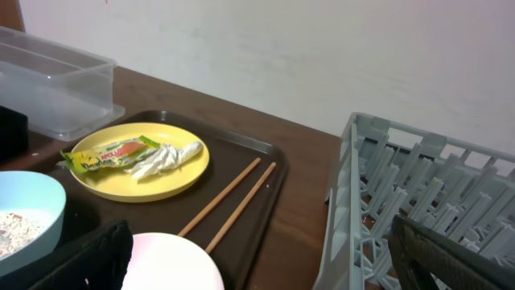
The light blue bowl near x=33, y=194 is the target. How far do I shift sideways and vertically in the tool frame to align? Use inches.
The alignment correction needed for the light blue bowl near x=33, y=194 in the tool frame is 9.6 inches to the left and 3.8 inches down.

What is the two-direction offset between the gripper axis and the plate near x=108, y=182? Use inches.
To center the plate near x=108, y=182 on the tool axis, the gripper moves 7.5 inches to the left and 4.5 inches down.

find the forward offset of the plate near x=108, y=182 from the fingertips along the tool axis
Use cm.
The forward offset of the plate near x=108, y=182 from the gripper's fingertips along the tool axis is 21.1 centimetres.

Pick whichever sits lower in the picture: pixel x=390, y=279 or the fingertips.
Pixel x=390, y=279 is lower in the picture.

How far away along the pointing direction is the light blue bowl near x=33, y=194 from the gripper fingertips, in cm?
The approach-axis offset between the TCP and the light blue bowl near x=33, y=194 is 16.1 centimetres.

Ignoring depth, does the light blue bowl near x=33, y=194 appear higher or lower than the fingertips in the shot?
In the shot, the light blue bowl near x=33, y=194 appears higher than the fingertips.

